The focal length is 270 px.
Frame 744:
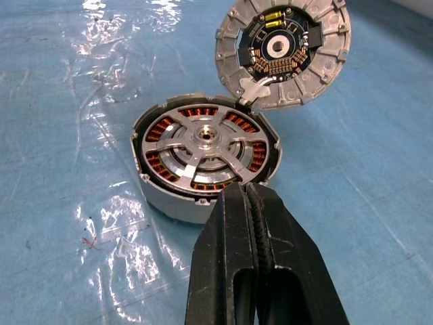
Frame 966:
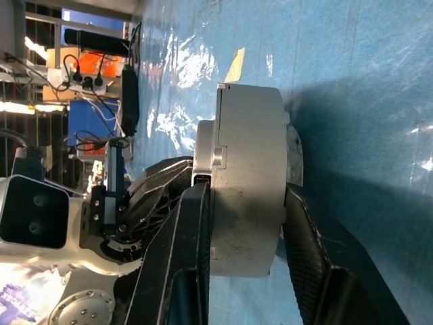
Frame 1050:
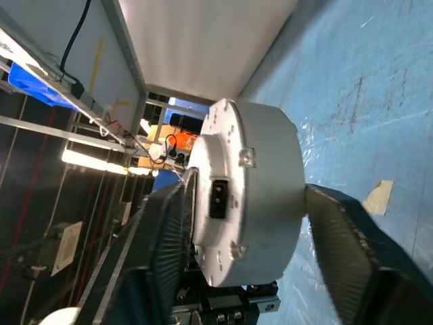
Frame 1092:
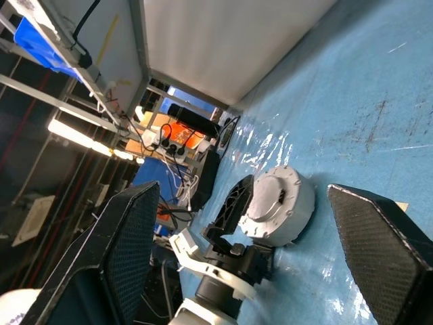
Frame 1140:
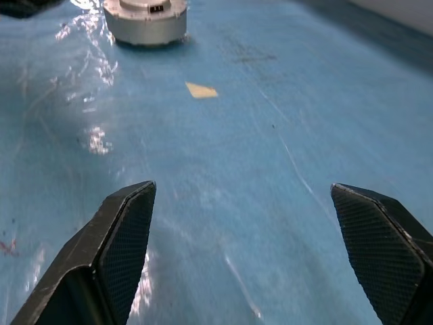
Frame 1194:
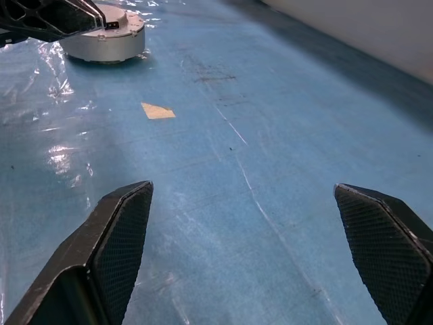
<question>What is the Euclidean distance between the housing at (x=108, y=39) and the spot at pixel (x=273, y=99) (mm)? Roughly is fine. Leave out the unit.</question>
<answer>186</answer>
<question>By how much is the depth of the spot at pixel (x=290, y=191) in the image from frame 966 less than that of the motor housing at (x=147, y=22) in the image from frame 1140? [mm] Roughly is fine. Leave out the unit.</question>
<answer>193</answer>
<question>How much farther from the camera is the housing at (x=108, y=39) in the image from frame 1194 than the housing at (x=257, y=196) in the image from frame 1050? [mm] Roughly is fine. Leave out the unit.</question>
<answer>177</answer>
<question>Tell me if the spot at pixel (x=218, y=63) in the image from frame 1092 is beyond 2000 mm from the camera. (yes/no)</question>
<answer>No.</answer>
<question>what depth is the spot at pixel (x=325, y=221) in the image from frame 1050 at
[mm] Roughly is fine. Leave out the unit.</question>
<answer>81</answer>
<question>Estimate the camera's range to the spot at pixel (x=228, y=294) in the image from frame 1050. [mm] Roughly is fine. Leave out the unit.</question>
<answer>152</answer>
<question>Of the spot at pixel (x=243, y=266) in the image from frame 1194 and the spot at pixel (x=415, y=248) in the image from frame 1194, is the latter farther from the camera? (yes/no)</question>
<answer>No.</answer>
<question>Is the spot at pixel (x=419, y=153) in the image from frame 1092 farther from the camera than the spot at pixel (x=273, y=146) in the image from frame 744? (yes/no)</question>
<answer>Yes.</answer>
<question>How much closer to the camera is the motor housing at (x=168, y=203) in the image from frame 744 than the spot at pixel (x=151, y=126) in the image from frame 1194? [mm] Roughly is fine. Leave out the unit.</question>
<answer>83</answer>
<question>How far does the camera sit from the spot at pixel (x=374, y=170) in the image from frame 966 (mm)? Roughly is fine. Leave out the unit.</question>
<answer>96</answer>
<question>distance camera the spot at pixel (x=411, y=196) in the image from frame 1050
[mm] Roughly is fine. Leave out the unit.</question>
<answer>164</answer>
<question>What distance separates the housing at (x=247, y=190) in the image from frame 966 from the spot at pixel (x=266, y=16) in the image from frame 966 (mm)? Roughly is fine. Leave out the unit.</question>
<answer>133</answer>
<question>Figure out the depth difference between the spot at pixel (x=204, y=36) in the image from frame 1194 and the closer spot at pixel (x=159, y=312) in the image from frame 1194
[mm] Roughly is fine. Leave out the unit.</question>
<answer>295</answer>
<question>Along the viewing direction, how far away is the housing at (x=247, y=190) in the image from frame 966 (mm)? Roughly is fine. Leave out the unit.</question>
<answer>88</answer>
